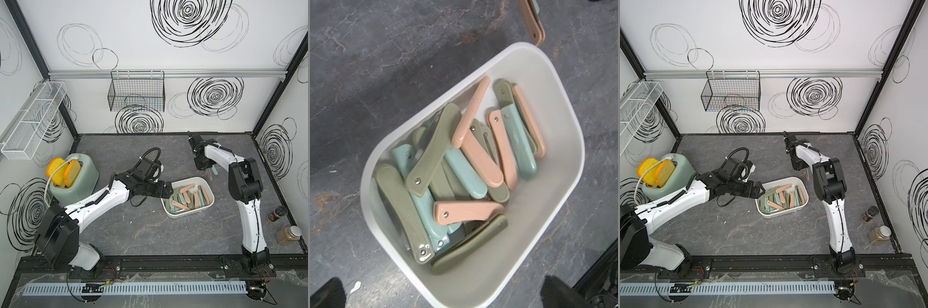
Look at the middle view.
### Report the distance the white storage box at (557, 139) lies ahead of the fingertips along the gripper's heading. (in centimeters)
19.8

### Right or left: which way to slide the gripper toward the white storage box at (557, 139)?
right

